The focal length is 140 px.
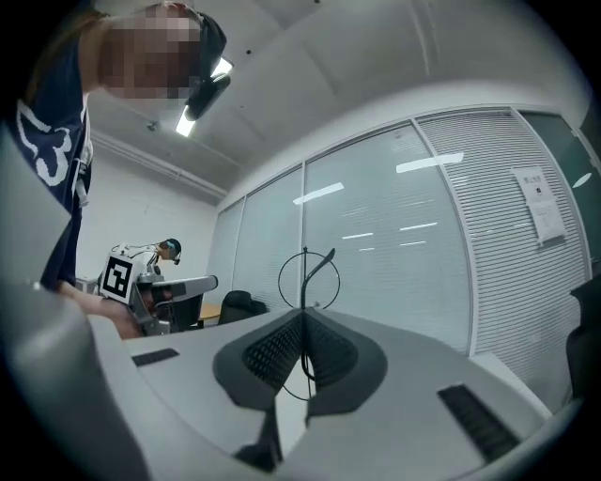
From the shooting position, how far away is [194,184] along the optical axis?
2222 millimetres

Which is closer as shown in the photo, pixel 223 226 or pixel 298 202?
pixel 298 202

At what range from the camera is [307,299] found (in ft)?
3.299

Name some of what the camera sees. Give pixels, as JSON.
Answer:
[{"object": "glasses", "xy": [304, 272]}]

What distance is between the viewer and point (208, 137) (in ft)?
7.114

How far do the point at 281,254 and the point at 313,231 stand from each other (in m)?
0.378

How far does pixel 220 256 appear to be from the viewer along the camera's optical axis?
2.090 metres

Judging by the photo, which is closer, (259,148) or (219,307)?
(219,307)

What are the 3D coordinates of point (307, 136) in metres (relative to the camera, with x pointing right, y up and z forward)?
(0.059, 1.273, 1.548)

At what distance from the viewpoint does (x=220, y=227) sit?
241.4 cm

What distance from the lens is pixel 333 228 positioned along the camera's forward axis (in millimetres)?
1022

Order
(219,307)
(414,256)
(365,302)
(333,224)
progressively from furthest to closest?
(219,307)
(333,224)
(365,302)
(414,256)

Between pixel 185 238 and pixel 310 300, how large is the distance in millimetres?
2587

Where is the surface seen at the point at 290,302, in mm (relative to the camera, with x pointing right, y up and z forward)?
(-98, -522, 1089)

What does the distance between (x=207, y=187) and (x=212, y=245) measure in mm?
1145

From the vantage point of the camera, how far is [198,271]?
2.253 meters

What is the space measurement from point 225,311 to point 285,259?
81.6 centimetres

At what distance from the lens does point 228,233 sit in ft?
6.883
